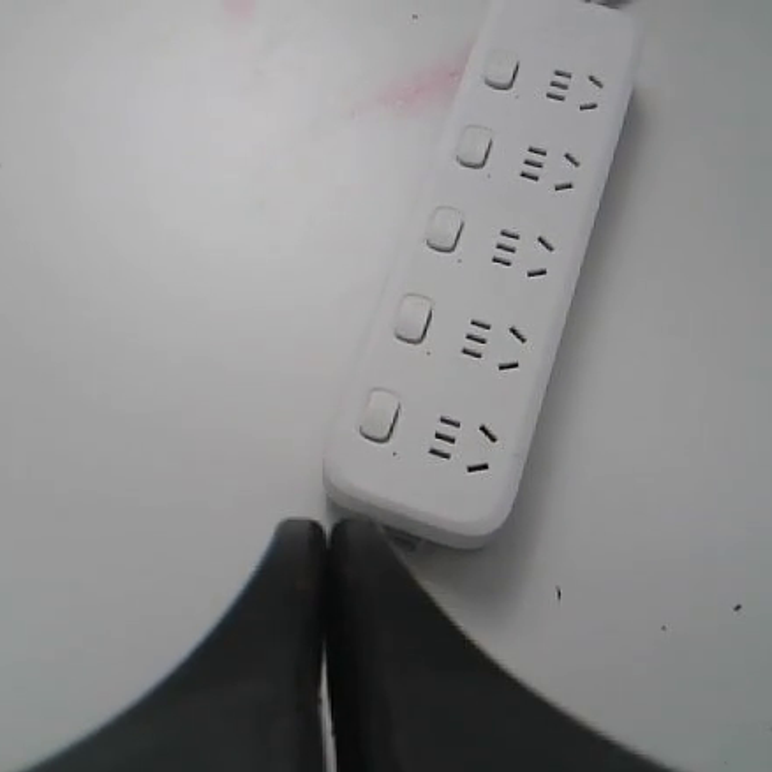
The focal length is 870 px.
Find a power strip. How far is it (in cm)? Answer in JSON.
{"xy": [437, 415], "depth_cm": 31.8}
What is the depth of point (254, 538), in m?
0.334
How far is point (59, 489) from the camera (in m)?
0.345
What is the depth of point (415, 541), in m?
0.324
